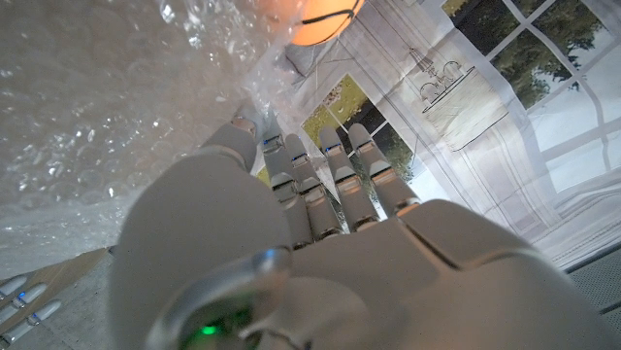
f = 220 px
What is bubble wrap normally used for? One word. Packaging
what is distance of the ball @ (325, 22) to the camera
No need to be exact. About 19cm.
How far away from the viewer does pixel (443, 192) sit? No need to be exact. It's 52cm away.
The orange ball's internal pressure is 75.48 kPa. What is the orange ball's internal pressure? The orange ball's internal pressure is 75.48 kPa.
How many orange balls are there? There is one orange ball.
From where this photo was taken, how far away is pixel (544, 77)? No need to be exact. Roughly 40cm.
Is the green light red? No, it's green.
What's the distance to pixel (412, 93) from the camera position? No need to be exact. Maybe 44cm.
